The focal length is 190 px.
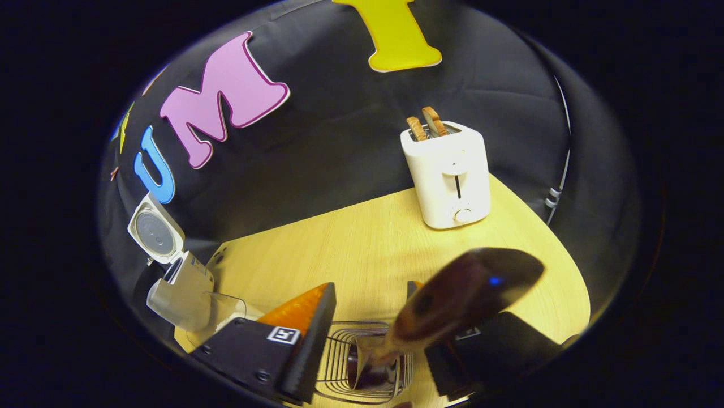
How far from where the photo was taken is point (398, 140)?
1.169ft

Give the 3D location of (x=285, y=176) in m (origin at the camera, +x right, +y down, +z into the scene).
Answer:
(-0.189, -0.088, 0.404)

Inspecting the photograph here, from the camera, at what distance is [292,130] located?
31.3 cm

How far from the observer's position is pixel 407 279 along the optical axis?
0.241 meters

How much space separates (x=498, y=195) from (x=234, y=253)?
832 mm

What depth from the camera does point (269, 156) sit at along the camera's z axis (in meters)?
0.353

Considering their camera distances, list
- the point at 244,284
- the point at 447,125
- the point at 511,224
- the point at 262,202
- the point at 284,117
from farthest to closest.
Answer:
the point at 262,202 → the point at 244,284 → the point at 284,117 → the point at 447,125 → the point at 511,224

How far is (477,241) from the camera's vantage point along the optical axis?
0.234 metres

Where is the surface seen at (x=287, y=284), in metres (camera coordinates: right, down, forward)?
(-0.158, 0.180, 0.322)

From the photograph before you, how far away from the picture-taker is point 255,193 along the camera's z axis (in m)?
0.434

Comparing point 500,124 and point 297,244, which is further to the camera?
point 297,244

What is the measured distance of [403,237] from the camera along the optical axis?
12.66 inches

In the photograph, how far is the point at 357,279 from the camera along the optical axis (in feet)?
0.915

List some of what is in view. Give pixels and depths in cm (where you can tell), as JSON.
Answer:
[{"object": "wooden spoon", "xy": [470, 294]}, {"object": "white toaster", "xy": [450, 175], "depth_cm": 20.9}, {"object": "wooden table", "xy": [350, 243], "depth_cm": 36.3}, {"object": "cooker", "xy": [180, 292]}, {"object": "wire chopstick holder", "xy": [339, 363]}, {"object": "clear cup", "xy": [229, 309]}]

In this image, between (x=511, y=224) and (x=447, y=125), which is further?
(x=447, y=125)

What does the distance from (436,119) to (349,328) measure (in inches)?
14.98

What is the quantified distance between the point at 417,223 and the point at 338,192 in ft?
0.726

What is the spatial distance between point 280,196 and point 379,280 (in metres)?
0.358
